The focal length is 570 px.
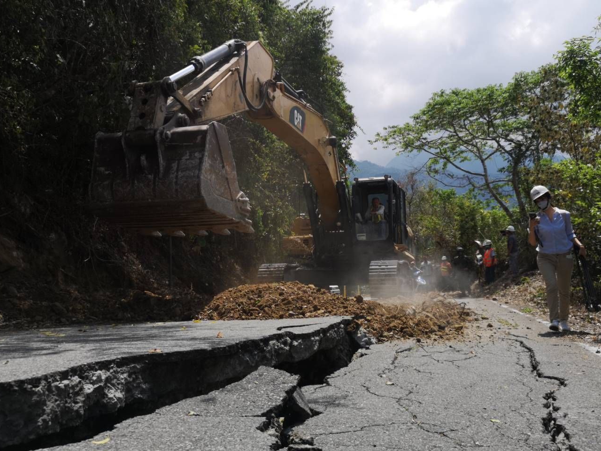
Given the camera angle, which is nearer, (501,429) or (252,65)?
(501,429)

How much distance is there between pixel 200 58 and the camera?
6.60 metres

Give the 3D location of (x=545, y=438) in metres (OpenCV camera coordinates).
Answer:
(1.15, 1.00, 2.65)

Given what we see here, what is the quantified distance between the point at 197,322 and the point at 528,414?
340 centimetres

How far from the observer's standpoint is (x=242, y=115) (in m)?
8.59

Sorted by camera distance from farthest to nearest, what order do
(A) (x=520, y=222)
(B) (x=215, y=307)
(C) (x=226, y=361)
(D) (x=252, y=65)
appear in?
(A) (x=520, y=222) > (D) (x=252, y=65) > (B) (x=215, y=307) > (C) (x=226, y=361)

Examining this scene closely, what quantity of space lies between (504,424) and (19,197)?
691 centimetres

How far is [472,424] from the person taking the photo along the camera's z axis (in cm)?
284

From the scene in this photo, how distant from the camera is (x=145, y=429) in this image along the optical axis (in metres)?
2.35

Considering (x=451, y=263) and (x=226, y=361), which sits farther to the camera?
(x=451, y=263)

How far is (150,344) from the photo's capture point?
10.9 feet

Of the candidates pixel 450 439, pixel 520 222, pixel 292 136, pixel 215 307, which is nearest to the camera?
pixel 450 439

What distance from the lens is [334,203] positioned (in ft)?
37.7

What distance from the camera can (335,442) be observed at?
2.59 meters

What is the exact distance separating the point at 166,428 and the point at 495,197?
24.2 metres

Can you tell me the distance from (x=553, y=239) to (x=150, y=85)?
16.1ft

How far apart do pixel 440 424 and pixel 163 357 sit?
1.43 metres

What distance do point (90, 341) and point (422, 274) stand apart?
15136mm

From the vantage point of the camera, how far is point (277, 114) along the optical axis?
8.54 meters

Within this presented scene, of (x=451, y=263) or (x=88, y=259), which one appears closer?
(x=88, y=259)

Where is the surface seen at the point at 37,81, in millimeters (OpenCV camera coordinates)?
(-3384, -1845, 7333)

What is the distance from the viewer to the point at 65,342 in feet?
12.2

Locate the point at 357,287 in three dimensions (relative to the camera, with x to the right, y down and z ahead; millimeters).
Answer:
(1163, 1259, 11577)
